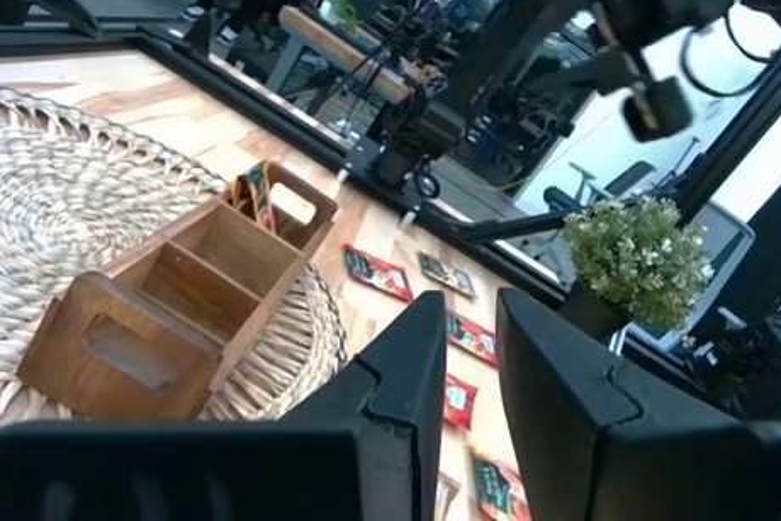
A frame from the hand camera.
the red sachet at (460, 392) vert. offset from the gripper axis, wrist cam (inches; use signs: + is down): 9.4
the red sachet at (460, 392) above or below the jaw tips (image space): below
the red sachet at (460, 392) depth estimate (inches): 18.2
